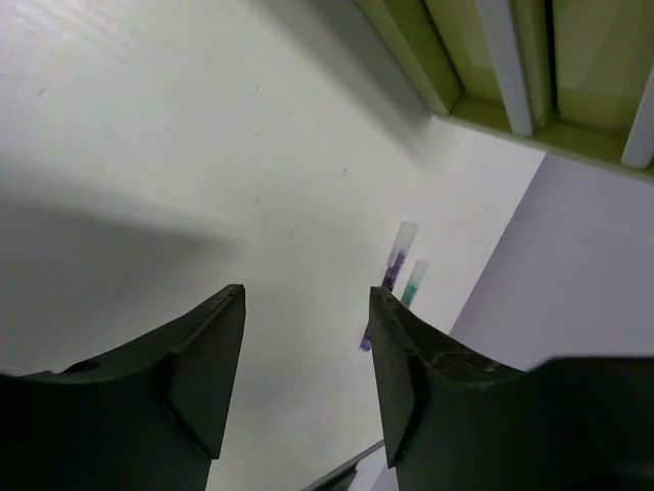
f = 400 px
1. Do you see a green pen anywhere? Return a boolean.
true
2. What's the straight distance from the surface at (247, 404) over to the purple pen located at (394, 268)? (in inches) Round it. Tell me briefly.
7 inches
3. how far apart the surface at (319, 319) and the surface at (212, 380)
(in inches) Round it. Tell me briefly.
Somewhere around 8 inches.
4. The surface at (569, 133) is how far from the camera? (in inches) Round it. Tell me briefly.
Approximately 9 inches.
